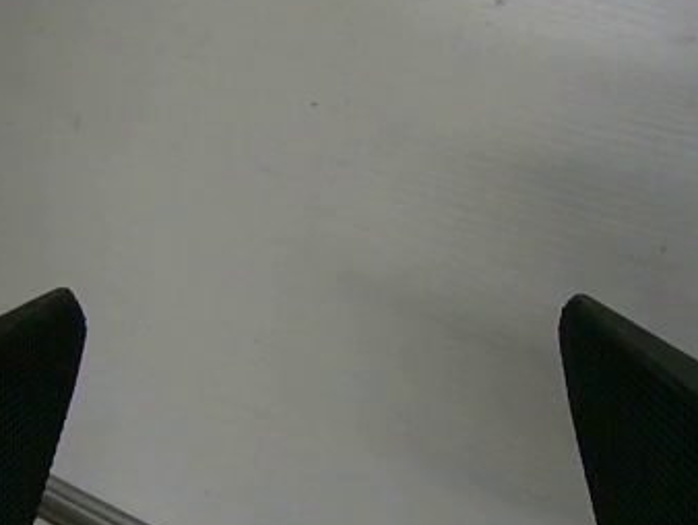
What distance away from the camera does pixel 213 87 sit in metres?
0.335

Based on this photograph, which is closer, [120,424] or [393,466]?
[393,466]

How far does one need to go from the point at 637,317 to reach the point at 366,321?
0.352 ft

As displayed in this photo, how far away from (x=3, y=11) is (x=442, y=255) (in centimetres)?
23.2

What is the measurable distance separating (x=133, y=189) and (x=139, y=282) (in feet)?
0.147

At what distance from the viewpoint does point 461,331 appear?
324 millimetres

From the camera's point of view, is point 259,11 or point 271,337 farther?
point 271,337

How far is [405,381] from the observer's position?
0.341m

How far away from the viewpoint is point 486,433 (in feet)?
1.092

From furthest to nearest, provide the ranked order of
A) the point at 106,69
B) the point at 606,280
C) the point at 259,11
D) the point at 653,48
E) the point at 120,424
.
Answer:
the point at 120,424 → the point at 106,69 → the point at 259,11 → the point at 606,280 → the point at 653,48

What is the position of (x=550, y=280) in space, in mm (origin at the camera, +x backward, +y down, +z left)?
(-303, 6, -75)

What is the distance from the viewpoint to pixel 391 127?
0.310 m

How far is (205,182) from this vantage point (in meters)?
0.351

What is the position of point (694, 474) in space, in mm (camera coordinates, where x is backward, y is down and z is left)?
(-88, 23, -37)

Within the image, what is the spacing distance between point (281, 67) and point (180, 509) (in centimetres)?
23.0

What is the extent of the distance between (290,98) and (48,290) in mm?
171

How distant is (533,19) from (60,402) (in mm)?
208

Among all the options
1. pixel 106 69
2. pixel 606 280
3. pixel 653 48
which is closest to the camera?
pixel 653 48

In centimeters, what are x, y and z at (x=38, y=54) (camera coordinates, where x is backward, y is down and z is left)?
(-36.6, -9.5, 14.3)

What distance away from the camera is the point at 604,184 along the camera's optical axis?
11.24 inches

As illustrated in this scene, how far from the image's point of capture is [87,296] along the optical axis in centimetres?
39.7

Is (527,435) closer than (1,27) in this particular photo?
Yes

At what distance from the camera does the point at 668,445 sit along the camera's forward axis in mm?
95
